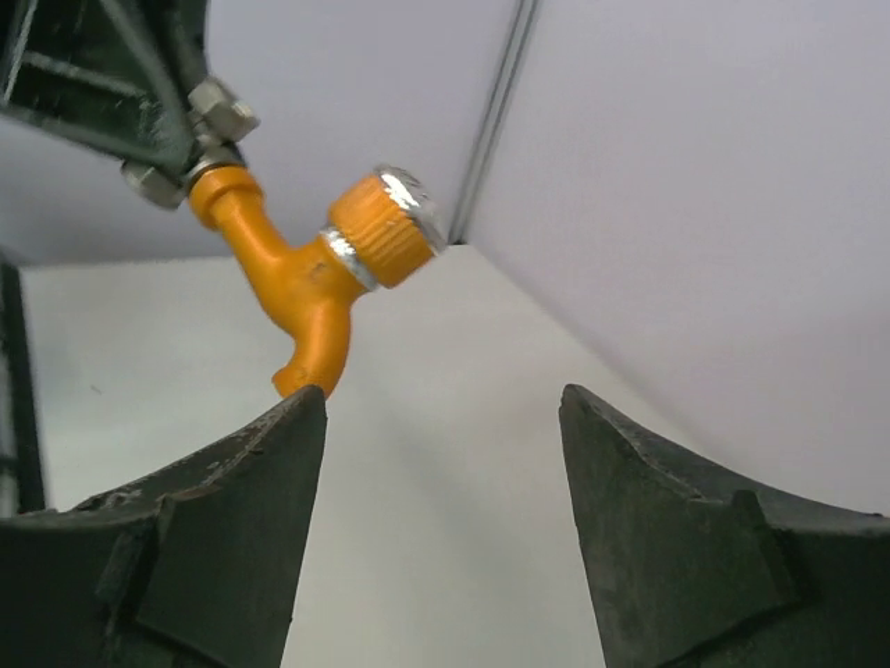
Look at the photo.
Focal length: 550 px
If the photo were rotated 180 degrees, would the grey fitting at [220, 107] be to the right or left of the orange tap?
Right.
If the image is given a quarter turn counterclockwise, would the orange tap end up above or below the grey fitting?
Above.
